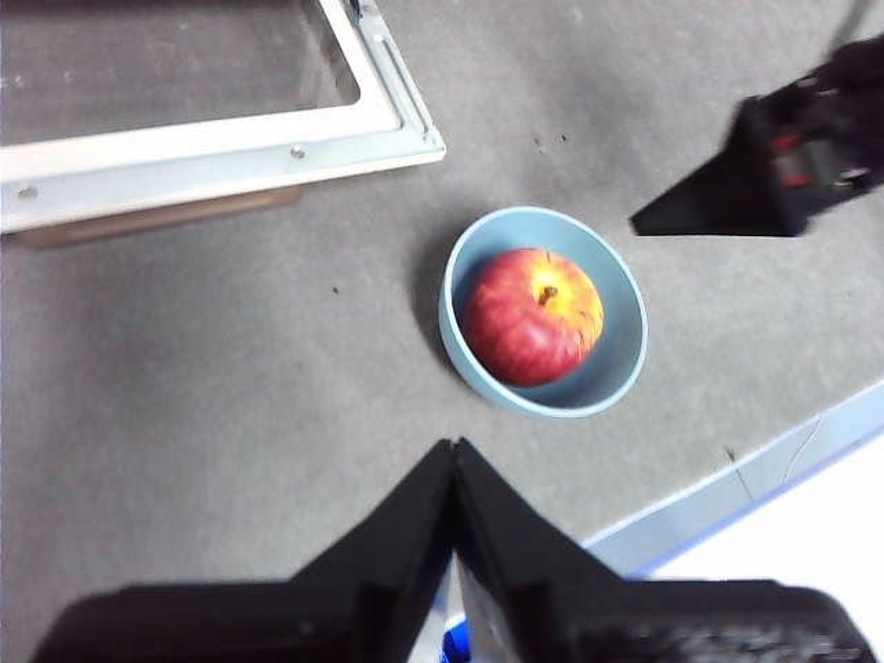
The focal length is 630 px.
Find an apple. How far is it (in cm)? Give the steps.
Pixel: (532, 314)
Endpoints: (483, 268), (578, 363)
Span in the image = sqrt((578 - 483)^2 + (363 - 268)^2) = 134 px
Physical span ≈ 7.2 cm
Distance from the camera = focal length * physical span / span in the image = 630 * 7.2 / 134 = 33.9 cm
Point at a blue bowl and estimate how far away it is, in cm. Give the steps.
Pixel: (605, 376)
Endpoints: (441, 290), (646, 334)
Span in the image = sqrt((646 - 441)^2 + (334 - 290)^2) = 210 px
Physical span ≈ 11.6 cm
Distance from the camera = focal length * physical span / span in the image = 630 * 11.6 / 210 = 34.8 cm
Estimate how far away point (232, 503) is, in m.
0.294
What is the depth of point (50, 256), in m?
0.306
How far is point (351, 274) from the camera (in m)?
0.358
